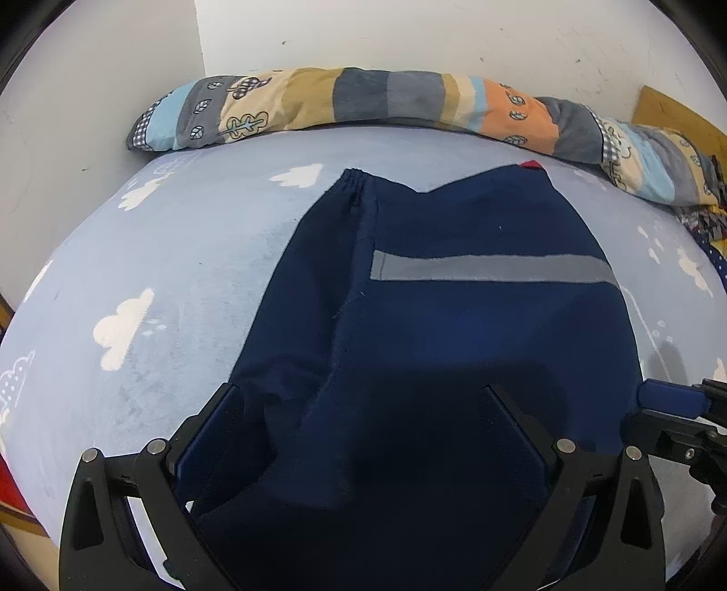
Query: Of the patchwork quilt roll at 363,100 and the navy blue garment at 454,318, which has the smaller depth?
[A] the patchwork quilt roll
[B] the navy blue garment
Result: B
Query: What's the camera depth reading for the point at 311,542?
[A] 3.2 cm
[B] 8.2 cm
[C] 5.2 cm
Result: B
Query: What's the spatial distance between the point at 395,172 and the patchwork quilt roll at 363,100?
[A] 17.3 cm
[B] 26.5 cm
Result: B
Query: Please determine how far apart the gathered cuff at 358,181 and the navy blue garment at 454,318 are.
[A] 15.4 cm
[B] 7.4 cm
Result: A
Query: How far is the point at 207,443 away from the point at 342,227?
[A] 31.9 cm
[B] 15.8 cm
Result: B
